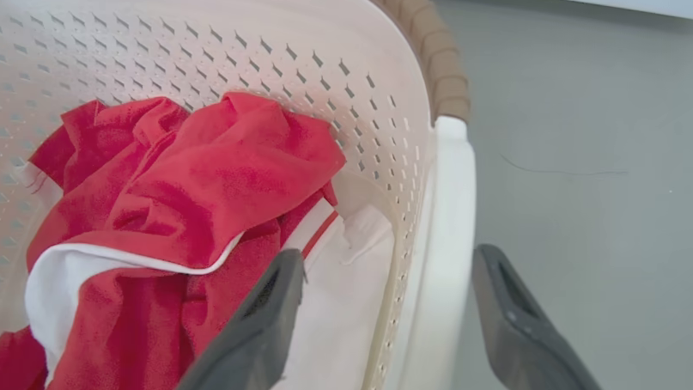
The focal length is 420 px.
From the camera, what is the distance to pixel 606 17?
0.295 m

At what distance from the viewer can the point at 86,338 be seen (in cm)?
18.0

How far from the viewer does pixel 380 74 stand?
0.171 meters

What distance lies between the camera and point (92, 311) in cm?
18.0

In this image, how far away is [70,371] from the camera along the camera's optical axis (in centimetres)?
17.6

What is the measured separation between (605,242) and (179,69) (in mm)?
260

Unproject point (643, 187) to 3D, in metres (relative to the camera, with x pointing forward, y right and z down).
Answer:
(0.251, 0.186, -0.005)

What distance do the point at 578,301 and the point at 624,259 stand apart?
0.126ft

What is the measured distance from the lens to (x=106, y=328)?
0.182m

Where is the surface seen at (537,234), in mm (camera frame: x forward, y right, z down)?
(257, 119, 25)

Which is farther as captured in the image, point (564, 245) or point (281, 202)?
point (564, 245)

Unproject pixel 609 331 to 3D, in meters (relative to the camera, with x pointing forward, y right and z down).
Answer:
(0.229, 0.152, 0.079)

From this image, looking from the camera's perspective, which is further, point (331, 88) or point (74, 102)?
point (74, 102)

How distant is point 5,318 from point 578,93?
1.226 ft

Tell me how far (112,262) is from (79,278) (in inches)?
0.66

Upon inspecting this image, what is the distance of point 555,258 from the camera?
0.250 m

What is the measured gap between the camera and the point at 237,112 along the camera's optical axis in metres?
0.210

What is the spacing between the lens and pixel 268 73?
0.677ft

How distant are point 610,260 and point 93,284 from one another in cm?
27.1

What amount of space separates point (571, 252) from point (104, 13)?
279mm

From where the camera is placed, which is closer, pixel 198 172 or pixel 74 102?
pixel 198 172
